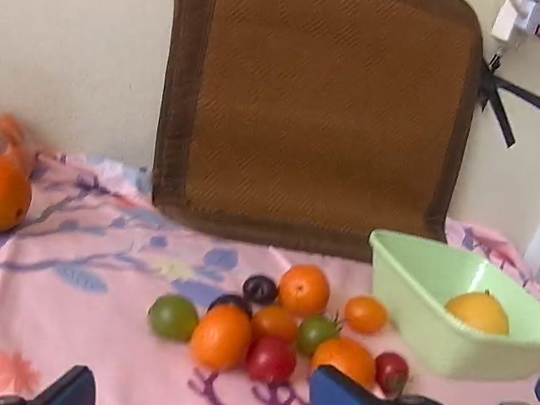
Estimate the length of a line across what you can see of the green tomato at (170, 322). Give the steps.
Real size: about 2.7 cm
Endpoints: (166, 338), (180, 295)
Apparent size = sqrt((180 - 166)^2 + (338 - 295)^2) = 45 px
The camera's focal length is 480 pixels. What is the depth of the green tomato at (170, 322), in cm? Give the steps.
Distance = focal length * real size / apparent size = 480 * 2.7 / 45 = 28.8 cm
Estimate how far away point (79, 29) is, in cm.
44.0
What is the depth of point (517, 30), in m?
0.46
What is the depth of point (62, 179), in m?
0.49
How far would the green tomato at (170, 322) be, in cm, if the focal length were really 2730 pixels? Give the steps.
Distance = focal length * real size / apparent size = 2730 * 2.7 / 45 = 163.8 cm
